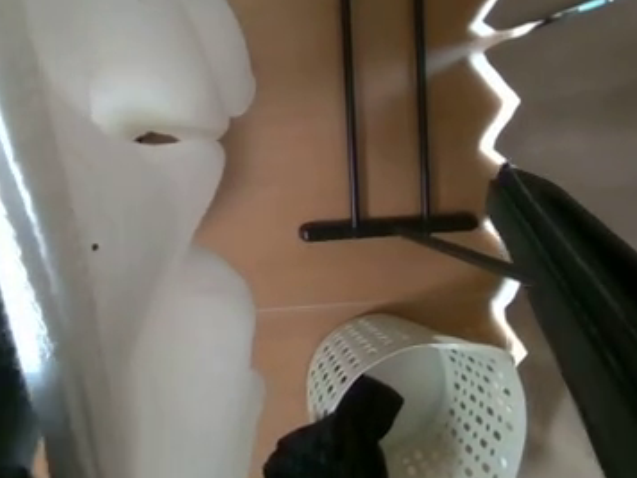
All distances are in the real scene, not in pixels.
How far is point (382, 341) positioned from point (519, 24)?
2.288ft

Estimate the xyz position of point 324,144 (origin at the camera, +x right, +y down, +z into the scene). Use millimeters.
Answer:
(13, -210, 1289)

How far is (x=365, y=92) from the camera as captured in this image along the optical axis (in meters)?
1.290

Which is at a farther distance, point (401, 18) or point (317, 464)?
point (401, 18)

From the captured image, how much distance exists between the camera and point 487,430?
121.5 centimetres

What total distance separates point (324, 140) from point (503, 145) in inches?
15.50

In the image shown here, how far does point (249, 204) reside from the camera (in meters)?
1.272

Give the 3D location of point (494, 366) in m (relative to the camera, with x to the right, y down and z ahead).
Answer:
(0.330, 0.239, 1.150)

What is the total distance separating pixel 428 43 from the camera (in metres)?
1.304

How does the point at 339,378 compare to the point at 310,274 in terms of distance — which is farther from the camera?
the point at 310,274

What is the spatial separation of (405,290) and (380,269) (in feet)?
0.264

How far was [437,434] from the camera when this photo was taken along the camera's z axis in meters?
1.359

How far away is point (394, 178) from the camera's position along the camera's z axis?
1.334 metres

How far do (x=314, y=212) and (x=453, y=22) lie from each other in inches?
20.78

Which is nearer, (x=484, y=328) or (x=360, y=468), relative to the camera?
(x=360, y=468)

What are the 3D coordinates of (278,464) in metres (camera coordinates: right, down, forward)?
(-0.072, 0.396, 1.036)

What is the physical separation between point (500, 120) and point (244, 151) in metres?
0.586

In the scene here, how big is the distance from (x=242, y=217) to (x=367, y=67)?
43.2 centimetres

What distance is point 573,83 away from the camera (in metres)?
1.110

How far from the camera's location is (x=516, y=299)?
55.35 inches

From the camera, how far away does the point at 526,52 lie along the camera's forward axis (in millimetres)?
1184
